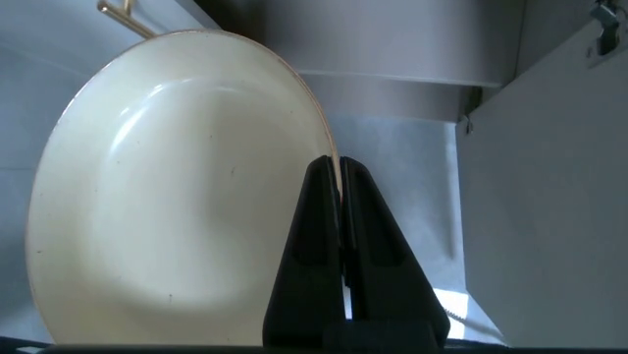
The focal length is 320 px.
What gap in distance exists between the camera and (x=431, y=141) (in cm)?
80.8

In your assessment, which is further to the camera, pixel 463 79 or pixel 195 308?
pixel 463 79

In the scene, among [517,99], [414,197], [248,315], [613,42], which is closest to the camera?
[248,315]

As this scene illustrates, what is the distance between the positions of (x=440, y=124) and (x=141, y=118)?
0.741m

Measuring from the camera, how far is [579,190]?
303mm

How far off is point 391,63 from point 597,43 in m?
0.285

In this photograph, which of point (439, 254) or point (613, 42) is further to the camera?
point (439, 254)

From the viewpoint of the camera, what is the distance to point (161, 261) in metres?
0.165

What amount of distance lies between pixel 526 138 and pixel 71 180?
46.9 cm

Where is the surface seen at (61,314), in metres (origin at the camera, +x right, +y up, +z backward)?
(-0.116, -0.063, -0.146)

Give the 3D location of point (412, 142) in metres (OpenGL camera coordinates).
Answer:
(0.254, 0.090, -0.821)

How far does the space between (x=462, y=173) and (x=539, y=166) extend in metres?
0.325

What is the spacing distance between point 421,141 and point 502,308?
1.442ft

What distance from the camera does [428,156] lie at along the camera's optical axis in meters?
0.827

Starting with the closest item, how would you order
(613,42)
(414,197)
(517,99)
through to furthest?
(613,42)
(517,99)
(414,197)

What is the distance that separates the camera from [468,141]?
2.168 ft

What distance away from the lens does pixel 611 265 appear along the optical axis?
0.262 m

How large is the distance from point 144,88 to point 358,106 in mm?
683

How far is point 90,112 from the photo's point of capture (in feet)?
0.536

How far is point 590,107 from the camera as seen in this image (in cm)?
28.7

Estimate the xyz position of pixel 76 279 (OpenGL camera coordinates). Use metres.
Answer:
(-0.117, -0.050, -0.156)

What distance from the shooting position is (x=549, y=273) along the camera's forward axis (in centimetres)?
35.5
